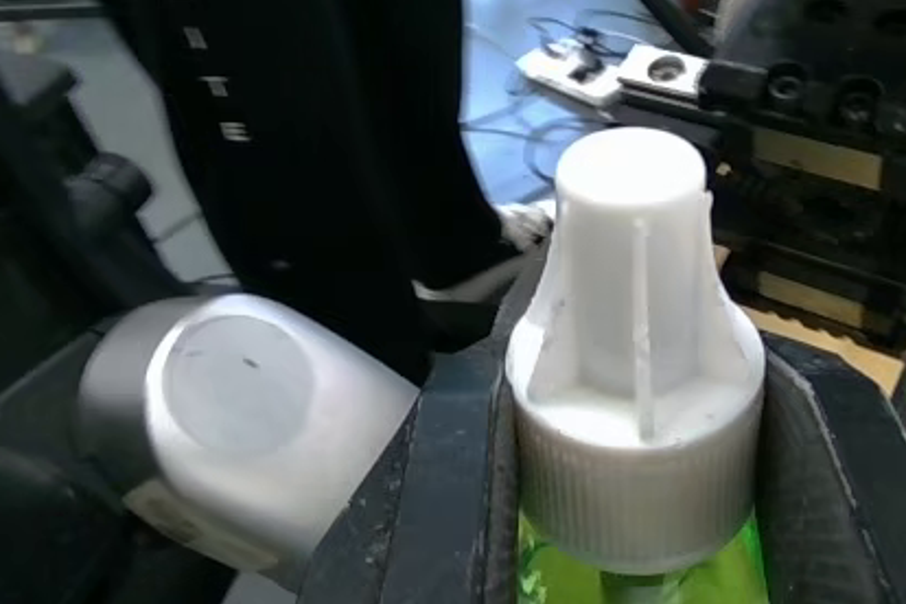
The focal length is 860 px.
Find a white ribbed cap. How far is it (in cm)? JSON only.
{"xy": [633, 364], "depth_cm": 7.9}
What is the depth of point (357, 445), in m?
0.342
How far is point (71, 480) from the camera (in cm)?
29.8
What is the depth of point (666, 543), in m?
0.085
